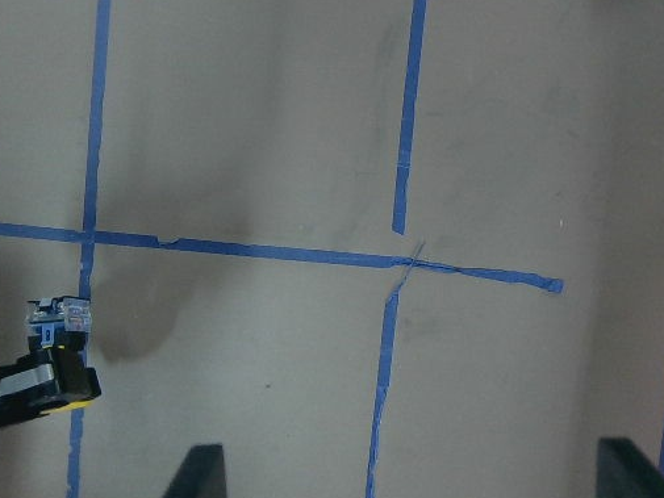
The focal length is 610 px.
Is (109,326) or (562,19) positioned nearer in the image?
(562,19)

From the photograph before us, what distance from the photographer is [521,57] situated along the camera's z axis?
465 millimetres

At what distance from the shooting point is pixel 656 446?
0.486 metres

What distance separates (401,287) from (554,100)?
0.189 meters

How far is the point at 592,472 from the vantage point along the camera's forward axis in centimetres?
49.0

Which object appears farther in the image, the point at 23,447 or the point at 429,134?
the point at 23,447

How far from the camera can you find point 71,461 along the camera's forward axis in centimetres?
50.8

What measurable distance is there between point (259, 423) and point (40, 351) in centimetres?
18.9

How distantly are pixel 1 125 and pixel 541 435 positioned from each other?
494mm

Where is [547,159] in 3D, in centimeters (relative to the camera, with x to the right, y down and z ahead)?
(17.0, -7.0, 47.1)

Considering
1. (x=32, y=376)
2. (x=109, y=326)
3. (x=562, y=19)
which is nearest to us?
(x=32, y=376)

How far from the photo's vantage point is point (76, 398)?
382 millimetres

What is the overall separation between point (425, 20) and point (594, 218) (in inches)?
8.07

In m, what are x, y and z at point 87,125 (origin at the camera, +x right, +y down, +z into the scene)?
(-0.191, -0.097, 0.485)

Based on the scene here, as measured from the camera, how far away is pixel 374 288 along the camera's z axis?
485 mm

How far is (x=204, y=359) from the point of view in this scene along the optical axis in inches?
19.53

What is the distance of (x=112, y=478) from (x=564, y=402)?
371mm

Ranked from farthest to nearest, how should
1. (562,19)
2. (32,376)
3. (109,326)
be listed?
(109,326), (562,19), (32,376)

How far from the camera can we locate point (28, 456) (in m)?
0.509

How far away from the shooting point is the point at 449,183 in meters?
0.477

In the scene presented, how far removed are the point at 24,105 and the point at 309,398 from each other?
322 millimetres

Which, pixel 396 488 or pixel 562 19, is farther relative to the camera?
pixel 396 488

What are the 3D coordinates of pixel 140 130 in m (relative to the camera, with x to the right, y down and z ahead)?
(-0.150, -0.093, 0.483)
